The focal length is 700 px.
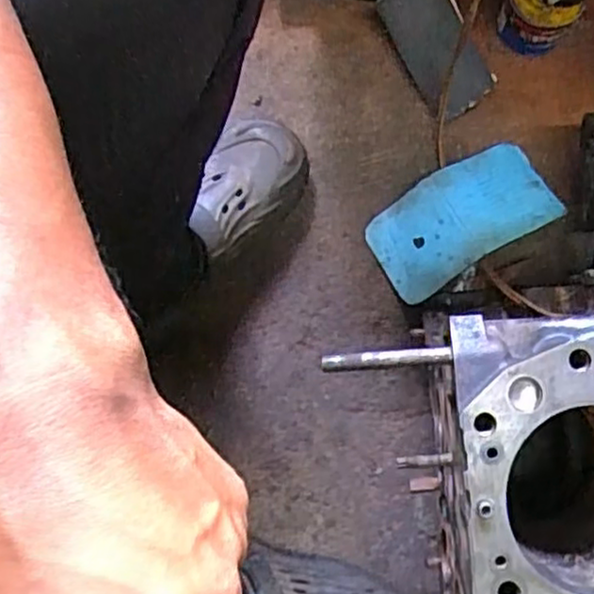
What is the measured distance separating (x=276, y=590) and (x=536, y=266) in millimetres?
363

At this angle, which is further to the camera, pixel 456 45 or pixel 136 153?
pixel 456 45

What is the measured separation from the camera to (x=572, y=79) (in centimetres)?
66.4

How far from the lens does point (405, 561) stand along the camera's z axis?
2.145 ft

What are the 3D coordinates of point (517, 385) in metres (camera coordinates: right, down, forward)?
(0.119, 0.047, 0.365)

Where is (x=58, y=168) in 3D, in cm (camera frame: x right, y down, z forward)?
(-8.5, -4.8, 27.0)

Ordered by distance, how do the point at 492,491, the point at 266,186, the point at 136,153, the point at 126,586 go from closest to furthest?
the point at 126,586, the point at 492,491, the point at 136,153, the point at 266,186

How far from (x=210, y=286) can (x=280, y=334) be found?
0.265 ft

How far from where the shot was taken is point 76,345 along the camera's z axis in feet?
0.800

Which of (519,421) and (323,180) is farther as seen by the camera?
(323,180)

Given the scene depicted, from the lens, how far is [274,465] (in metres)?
0.685

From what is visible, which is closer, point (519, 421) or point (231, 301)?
point (519, 421)

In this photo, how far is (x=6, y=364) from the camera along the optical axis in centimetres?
23.3

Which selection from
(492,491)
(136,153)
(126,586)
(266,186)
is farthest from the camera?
(266,186)

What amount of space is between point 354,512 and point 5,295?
0.497 m

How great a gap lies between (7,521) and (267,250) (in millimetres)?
481

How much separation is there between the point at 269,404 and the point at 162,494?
0.445m

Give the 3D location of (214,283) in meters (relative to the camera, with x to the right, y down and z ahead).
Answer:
(-0.075, -0.015, 0.691)

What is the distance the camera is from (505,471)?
0.362m

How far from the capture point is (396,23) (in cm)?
67.6

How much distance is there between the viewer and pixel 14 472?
0.231 m

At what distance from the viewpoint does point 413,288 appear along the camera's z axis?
2.181 ft

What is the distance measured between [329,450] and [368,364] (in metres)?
0.306
